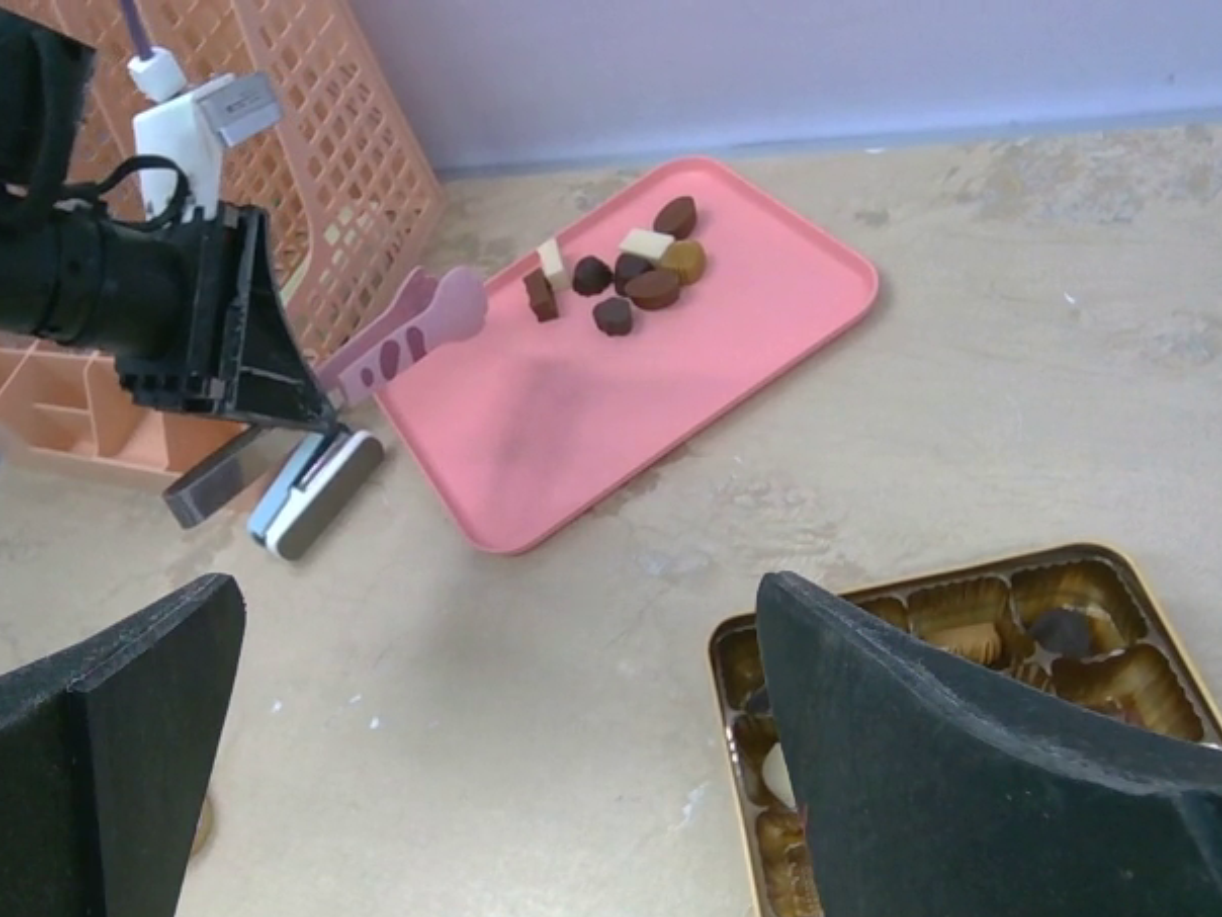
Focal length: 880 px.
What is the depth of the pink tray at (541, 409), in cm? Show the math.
Real size ≈ 30.5 cm
Edge pixels: (426, 472), (796, 215)
Size in pixels = √((796 - 426)² + (472 - 215)²) = 450 px
Distance from the camera = focal length × real size / size in pixels = 880 × 30.5 / 450 = 59.6 cm
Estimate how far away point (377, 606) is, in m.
0.551
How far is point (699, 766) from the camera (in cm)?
43.2
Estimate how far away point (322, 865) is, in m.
0.474
